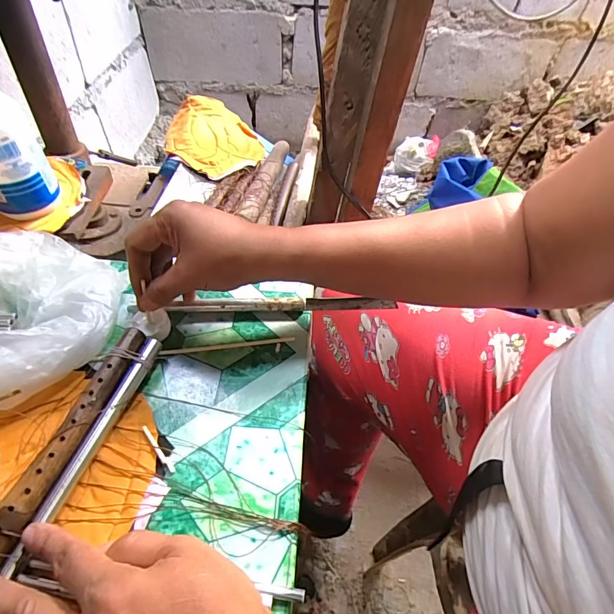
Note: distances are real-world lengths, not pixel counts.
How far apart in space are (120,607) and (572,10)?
64.29 inches

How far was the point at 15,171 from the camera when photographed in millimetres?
428

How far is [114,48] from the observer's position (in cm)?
97.8

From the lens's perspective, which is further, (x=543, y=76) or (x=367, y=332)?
(x=543, y=76)

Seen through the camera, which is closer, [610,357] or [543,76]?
[610,357]

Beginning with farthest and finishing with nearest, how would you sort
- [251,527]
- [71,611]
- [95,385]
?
[95,385], [251,527], [71,611]

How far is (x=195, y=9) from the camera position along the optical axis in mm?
1075

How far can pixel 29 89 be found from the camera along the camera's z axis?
53.6 cm

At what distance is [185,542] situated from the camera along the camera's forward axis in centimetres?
22.0

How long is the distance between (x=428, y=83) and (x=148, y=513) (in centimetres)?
138.6

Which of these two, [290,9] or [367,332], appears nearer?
[367,332]

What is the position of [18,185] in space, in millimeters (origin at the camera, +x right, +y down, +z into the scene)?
(-315, -133, 442)

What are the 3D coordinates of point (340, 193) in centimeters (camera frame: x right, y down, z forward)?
(4.8, -16.0, 57.0)

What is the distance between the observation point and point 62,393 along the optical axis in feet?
1.01

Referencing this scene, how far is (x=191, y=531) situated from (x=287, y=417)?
9.6 cm

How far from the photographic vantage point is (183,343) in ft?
1.15

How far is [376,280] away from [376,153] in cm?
25.6

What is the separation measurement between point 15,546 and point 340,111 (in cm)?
51.3

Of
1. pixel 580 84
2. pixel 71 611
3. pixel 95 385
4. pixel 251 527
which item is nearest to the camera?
pixel 71 611

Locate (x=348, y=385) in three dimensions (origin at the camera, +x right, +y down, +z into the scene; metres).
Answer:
(0.050, 0.095, 0.487)

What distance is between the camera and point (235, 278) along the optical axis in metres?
0.30

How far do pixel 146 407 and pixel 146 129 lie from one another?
108.8cm

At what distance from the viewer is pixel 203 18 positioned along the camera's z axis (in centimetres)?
109.0
